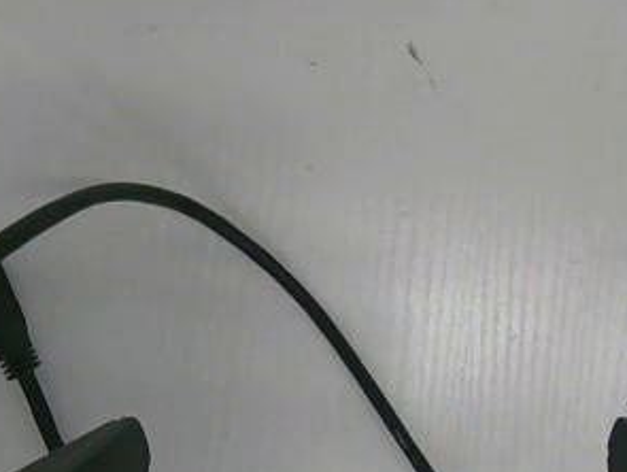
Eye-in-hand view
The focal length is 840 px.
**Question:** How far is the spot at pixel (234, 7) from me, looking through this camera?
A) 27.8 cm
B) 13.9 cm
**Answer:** A)

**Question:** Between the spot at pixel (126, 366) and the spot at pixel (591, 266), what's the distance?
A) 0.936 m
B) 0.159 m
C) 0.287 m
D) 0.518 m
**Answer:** B)

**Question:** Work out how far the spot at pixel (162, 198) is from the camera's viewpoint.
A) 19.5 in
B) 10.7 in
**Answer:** B)

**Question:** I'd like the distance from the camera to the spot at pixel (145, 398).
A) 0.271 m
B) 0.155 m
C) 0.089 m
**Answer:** A)

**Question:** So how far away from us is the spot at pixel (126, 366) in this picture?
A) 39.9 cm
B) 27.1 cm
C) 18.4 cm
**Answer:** B)

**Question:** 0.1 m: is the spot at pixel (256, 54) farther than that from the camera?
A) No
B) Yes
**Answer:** B)

